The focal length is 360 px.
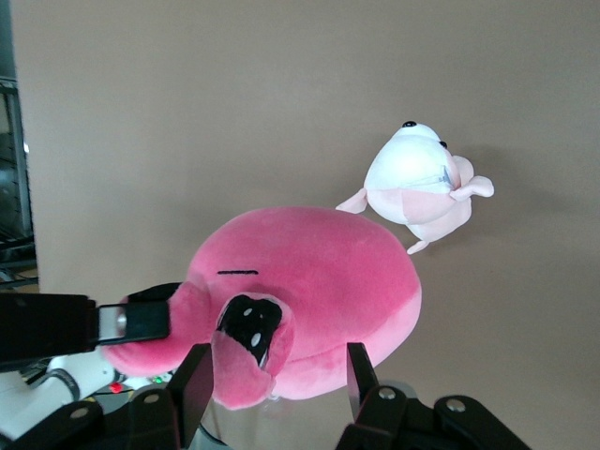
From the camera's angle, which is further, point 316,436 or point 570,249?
point 316,436

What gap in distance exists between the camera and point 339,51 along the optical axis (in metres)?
0.566

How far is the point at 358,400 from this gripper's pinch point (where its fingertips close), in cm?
4.9

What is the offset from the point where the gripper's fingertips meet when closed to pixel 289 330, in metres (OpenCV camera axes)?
(0.004, -0.005, 0.028)

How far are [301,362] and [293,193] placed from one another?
467 mm

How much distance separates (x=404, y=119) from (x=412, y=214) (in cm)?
20.2

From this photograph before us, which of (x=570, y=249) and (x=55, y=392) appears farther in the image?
(x=55, y=392)

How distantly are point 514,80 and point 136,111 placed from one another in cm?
78.2

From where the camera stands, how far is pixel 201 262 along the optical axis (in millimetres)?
233

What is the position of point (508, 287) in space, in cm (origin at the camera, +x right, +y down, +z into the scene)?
(28.5, 8.4, 49.8)

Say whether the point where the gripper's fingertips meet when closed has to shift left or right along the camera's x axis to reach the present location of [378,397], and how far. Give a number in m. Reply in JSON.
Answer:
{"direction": "right", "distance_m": 0.034}

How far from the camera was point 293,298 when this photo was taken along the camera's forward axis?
224mm

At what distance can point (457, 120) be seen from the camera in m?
0.494

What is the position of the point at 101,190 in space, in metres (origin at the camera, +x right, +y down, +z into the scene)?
(-0.556, -0.099, 0.999)

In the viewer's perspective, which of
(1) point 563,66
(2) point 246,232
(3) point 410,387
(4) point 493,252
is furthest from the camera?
(3) point 410,387

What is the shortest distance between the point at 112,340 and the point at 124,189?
2.801 feet

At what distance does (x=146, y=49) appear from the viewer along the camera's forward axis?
802mm

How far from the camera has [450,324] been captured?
1.803ft

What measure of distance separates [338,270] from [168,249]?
0.727 meters

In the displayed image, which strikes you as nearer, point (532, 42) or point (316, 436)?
point (532, 42)

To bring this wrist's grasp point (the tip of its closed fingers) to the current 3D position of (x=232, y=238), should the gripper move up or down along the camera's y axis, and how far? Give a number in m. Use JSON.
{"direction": "up", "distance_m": 0.052}

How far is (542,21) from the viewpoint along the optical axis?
0.427 m

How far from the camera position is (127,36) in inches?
32.67

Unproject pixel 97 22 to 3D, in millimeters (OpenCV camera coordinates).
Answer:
(-500, -501, 879)

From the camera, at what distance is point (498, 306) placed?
0.508 meters

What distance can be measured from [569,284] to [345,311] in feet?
1.258

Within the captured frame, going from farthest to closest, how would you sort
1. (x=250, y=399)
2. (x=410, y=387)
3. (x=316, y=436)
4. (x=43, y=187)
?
(x=43, y=187)
(x=316, y=436)
(x=410, y=387)
(x=250, y=399)
